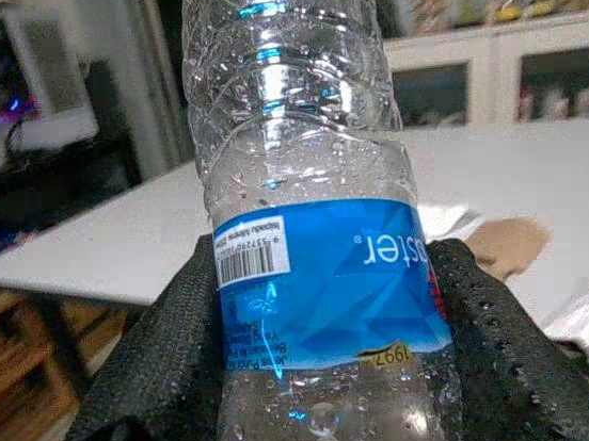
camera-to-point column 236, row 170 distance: 78 mm
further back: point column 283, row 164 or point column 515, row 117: point column 515, row 117
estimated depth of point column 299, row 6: 84 mm
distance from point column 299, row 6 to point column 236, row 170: 35 mm
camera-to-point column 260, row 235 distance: 70 mm
